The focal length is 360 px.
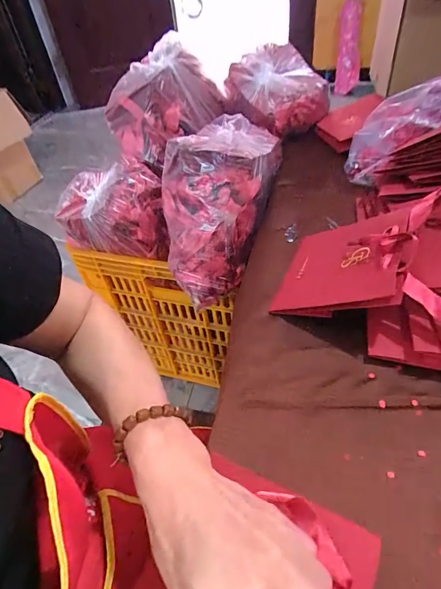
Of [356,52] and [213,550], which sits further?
[356,52]

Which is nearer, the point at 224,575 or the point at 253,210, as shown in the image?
the point at 224,575

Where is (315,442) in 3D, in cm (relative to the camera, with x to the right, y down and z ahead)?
(8.1, 12.6, 31.1)

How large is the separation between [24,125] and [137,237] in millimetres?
1497

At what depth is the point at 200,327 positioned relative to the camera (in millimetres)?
787

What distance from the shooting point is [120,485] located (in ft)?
1.114

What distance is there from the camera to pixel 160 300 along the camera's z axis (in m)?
0.774

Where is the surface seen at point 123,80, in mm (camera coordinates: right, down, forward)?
(-174, -381, 651)

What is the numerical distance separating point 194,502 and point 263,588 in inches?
2.10

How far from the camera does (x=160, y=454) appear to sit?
0.232 meters

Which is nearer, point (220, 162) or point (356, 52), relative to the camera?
point (220, 162)

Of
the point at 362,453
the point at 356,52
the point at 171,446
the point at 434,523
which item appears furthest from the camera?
the point at 356,52

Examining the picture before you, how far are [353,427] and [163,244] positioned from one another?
48.0 centimetres

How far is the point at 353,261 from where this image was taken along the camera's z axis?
0.393 metres

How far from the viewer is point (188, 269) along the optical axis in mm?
603

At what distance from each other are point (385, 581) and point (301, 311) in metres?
0.227

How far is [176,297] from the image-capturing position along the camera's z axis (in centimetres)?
73.4

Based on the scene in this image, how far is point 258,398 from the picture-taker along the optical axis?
13.67 inches

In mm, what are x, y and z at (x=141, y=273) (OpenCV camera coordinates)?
(-154, -40, 705)

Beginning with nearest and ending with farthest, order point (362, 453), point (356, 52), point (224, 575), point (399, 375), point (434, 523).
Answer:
point (224, 575)
point (434, 523)
point (362, 453)
point (399, 375)
point (356, 52)

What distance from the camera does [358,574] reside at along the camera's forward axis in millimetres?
227

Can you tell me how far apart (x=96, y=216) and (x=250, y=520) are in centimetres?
56.6

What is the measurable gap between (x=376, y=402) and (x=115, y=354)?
0.761ft
